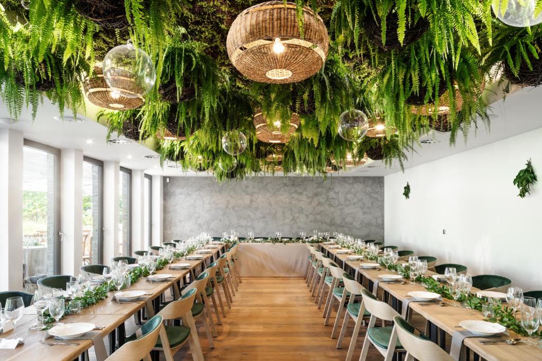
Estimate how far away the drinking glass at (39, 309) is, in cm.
268.4
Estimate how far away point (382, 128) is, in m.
4.188
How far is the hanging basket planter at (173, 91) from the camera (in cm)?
283.0
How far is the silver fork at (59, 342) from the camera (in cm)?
229.5
